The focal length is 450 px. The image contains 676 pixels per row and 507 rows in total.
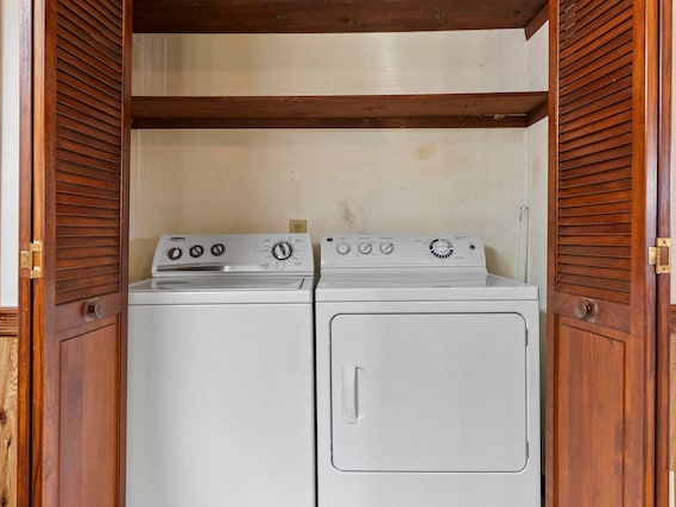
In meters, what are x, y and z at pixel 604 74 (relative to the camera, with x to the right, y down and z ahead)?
(0.61, -0.41, 1.06)

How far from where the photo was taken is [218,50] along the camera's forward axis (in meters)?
2.07

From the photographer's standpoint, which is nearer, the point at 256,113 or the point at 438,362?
the point at 438,362

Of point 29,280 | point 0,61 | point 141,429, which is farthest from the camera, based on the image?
point 141,429

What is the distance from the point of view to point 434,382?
4.75 feet

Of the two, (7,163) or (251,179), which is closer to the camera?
(7,163)

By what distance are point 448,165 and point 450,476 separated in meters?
1.30

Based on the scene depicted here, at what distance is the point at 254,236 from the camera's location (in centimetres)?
192

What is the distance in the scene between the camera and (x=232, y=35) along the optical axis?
206cm

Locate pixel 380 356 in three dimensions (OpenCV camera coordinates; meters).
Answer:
(0.14, 0.33, 1.44)

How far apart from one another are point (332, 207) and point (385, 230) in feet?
0.89

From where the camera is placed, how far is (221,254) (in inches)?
73.8

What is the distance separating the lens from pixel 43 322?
3.10 feet

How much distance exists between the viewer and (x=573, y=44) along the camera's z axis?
45.9 inches

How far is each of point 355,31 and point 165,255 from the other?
1.31 m

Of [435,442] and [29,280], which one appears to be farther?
[435,442]

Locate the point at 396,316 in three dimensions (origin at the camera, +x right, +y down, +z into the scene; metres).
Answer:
(0.18, 0.20, 1.45)

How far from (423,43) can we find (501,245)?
991 mm

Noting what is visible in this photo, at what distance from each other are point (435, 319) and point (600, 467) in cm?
56

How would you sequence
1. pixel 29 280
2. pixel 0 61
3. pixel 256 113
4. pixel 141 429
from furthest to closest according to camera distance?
pixel 256 113
pixel 141 429
pixel 0 61
pixel 29 280

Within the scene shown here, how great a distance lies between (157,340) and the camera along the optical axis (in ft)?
4.62

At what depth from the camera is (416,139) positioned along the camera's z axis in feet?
6.87

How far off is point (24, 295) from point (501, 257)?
6.03ft
